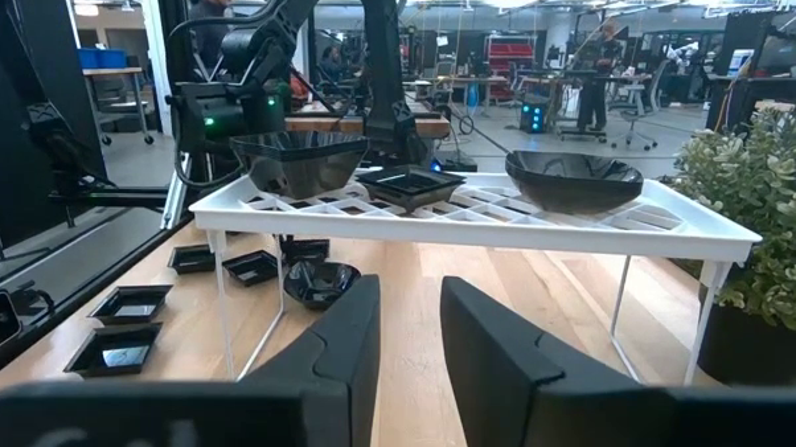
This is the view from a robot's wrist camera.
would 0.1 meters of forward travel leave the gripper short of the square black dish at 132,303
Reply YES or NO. YES.
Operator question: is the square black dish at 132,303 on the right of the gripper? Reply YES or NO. NO.
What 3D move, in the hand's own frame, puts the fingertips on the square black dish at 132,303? Left by 0.264 meters, down by 0.173 meters, forward by 0.299 meters.
